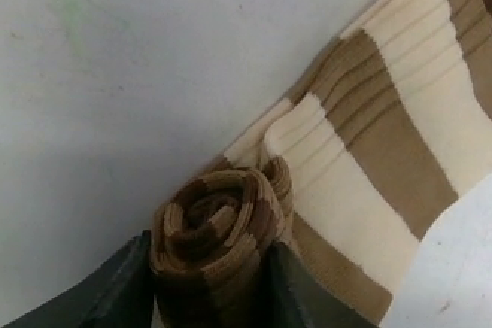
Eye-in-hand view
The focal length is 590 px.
Question: With the camera looking straight north, which compass direction, west or east, leads from the tight roll at column 213, row 231 toward the brown-and-cream striped sock at column 415, row 105?
Answer: east

Question: Suppose the brown-and-cream striped sock at column 415, row 105 stays put and the tight roll at column 213, row 231 gets nudged toward it. Seen from the camera, does the tight roll at column 213, row 231 slide left or right?
Answer: right

